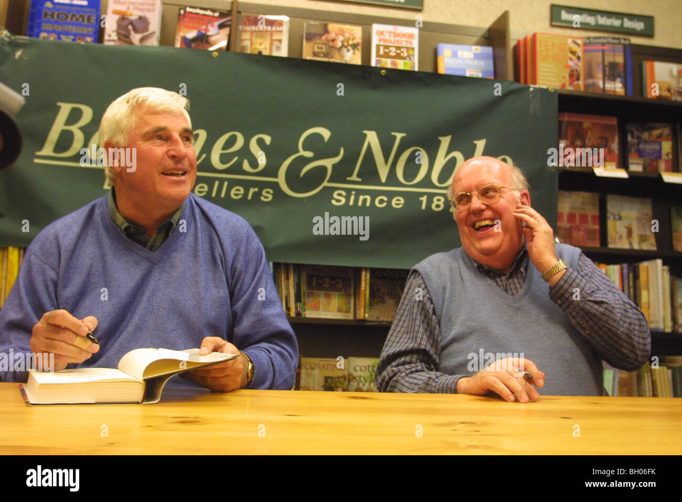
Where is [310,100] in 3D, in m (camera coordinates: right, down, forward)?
(-0.14, -0.69, 2.56)

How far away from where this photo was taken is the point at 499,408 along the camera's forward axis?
1051 millimetres

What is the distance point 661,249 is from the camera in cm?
301

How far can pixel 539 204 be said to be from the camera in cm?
269

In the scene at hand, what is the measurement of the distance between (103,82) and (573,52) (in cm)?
230

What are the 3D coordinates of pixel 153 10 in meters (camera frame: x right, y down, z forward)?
(-0.88, -1.13, 2.63)

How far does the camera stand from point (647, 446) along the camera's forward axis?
72 cm

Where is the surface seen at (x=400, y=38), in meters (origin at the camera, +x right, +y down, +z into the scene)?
(0.30, -1.08, 2.84)

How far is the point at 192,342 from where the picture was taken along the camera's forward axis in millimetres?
1382

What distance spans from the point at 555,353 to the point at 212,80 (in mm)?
1831

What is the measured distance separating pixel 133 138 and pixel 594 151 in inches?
92.6

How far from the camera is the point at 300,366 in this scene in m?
2.63

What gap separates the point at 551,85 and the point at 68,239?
2382 millimetres

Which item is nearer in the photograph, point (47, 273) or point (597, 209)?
point (47, 273)

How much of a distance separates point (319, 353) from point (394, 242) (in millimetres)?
691

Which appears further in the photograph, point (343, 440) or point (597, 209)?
point (597, 209)

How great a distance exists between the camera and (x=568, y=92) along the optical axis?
2768mm

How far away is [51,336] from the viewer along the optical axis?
105 cm

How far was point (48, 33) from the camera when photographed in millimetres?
2516

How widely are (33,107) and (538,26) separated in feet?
8.90
